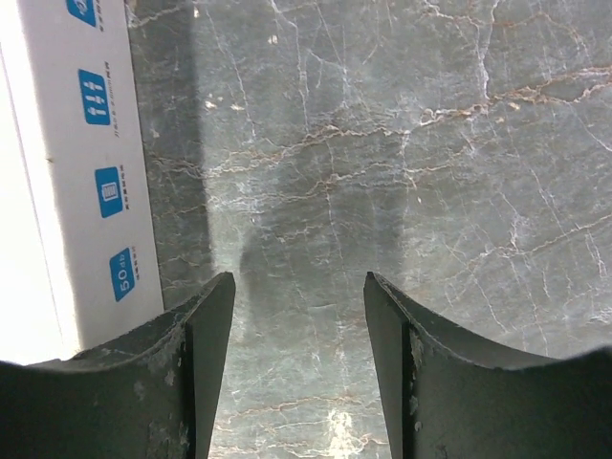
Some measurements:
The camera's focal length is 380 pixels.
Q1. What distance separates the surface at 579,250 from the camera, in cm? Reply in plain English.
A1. It's 15.9 centimetres away.

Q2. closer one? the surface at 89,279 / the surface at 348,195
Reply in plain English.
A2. The surface at 89,279 is in front.

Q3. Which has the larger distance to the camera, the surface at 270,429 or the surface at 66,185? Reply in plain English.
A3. The surface at 270,429 is the farther one.

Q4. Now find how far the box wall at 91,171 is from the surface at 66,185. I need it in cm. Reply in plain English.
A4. Just about 1.3 centimetres.

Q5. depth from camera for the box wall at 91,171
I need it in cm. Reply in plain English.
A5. It's roughly 11.3 centimetres from the lens.

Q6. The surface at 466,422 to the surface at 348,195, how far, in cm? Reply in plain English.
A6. Around 10.6 centimetres, point to point.

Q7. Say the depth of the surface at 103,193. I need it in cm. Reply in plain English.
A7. Somewhere near 11.9 centimetres.

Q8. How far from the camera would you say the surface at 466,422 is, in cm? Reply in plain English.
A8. Maybe 6.1 centimetres.

